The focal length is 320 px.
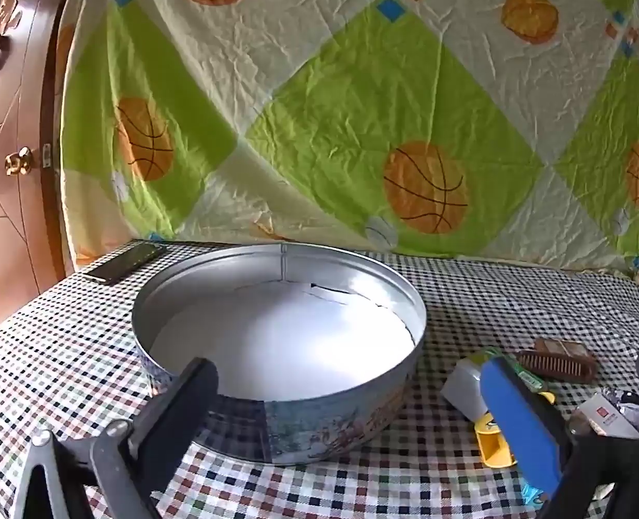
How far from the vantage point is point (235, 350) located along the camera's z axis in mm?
289

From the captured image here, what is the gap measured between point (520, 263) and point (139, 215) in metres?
0.755

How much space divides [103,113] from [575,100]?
0.913m

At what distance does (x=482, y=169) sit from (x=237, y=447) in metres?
0.524

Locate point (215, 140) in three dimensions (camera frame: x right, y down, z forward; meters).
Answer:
(-0.183, -0.206, 0.504)

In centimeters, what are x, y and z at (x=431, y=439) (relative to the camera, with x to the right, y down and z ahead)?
(8.1, 13.4, 19.8)

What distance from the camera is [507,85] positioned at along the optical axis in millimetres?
411

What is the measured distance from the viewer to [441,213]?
511mm

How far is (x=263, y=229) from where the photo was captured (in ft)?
1.853

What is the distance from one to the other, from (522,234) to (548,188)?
106 mm

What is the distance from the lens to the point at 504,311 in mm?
384

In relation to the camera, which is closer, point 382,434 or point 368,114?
point 382,434

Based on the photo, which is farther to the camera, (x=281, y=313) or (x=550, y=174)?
(x=550, y=174)

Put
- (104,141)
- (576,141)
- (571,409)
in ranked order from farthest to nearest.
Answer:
(104,141) → (576,141) → (571,409)

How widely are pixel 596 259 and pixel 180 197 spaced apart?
86.3 cm

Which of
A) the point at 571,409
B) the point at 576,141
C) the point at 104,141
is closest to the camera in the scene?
the point at 571,409

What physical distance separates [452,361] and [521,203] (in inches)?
14.64

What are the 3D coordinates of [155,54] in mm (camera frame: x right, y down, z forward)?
(-310, -375, 435)

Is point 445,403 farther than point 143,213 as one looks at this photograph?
No

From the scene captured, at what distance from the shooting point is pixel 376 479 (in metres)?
0.168

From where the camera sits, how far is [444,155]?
472 mm

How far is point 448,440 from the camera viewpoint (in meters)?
0.196

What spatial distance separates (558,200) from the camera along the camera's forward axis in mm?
472
